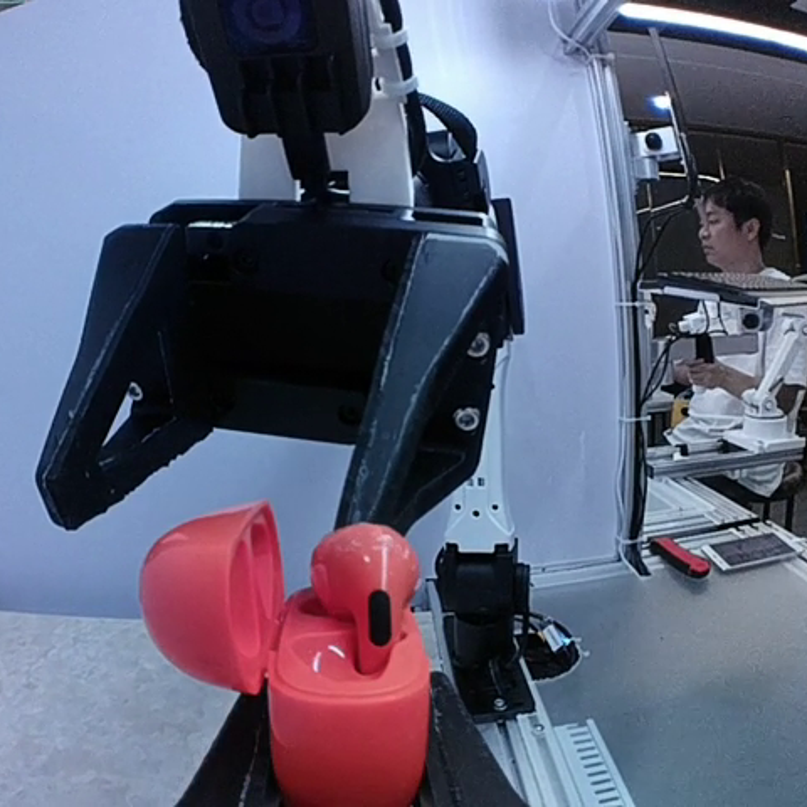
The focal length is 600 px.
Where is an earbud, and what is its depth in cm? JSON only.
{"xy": [365, 567], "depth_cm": 7.6}
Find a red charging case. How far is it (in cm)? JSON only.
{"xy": [347, 730], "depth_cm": 6.0}
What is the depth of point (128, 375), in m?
0.131
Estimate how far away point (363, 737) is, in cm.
6.0
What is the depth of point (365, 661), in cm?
6.6
